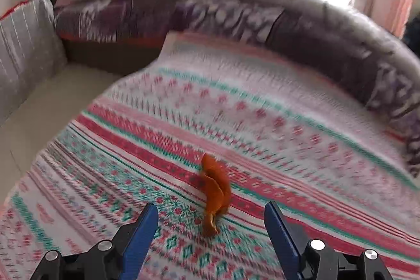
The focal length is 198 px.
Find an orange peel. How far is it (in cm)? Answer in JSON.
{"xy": [215, 193], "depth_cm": 19.3}
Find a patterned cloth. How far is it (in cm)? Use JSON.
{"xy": [279, 137], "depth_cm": 24.5}
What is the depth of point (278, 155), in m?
0.232
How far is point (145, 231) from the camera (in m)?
0.092
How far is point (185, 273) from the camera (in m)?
0.158
